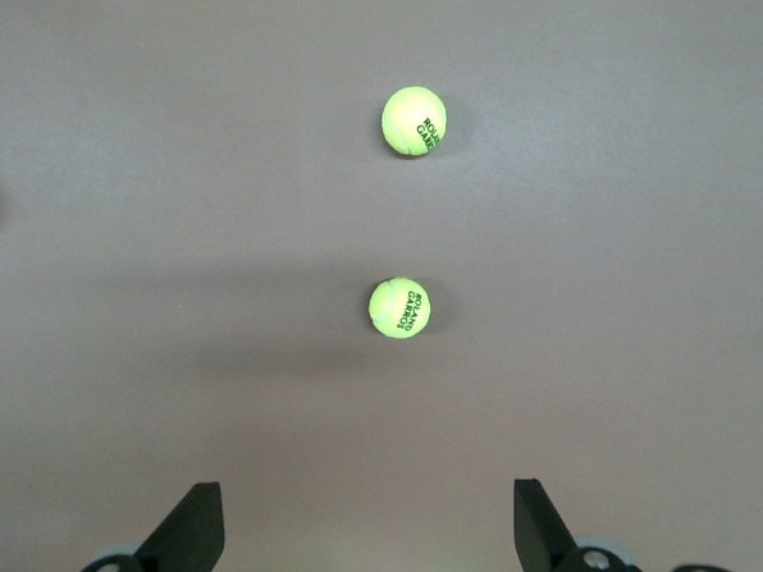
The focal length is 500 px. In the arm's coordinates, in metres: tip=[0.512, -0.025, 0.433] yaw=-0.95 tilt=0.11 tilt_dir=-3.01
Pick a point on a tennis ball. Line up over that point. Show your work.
Tennis ball: at (414, 120)
Going straight down, the gripper lands at: (405, 289)
Error right in the image ≈ 0.010 m
Error up in the image ≈ 0.175 m
Image right, in the arm's axes = (cos(yaw), sin(yaw)) = (cos(-0.95), sin(-0.95)) = (0.582, -0.813)
Image up, in the arm's axes = (-sin(yaw), cos(yaw)) = (0.813, 0.582)
Move = error right × image right + error up × image up = 0.010 × (0.582, -0.813) + 0.175 × (0.813, 0.582) = (0.148, 0.094) m
Target = tip + move = (0.512, -0.025) + (0.148, 0.094) = (0.660, 0.069) m
Distance to move = √(0.148² + 0.094²) = 0.175 m
Lined up before moving (within 0.02 m)? 0.175 ≥ 0.02, so no
